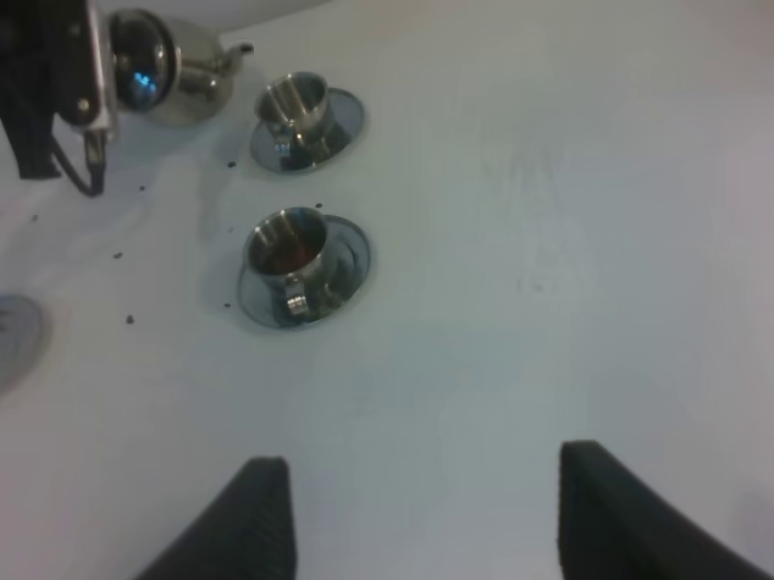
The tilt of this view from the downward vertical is 41 degrees.
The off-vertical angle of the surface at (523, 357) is 90 degrees.
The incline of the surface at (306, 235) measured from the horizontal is 56 degrees.
